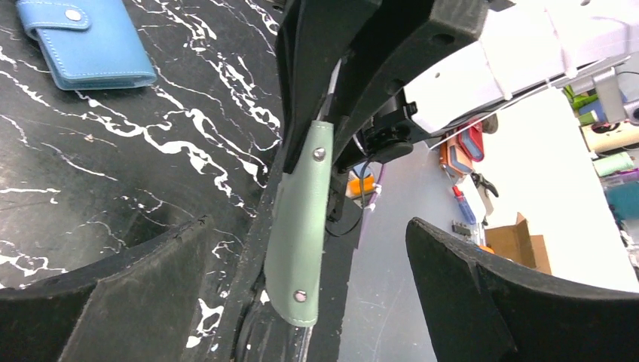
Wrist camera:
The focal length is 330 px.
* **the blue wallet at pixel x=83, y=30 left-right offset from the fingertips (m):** 0.180 left
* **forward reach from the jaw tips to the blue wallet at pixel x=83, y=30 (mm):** 175
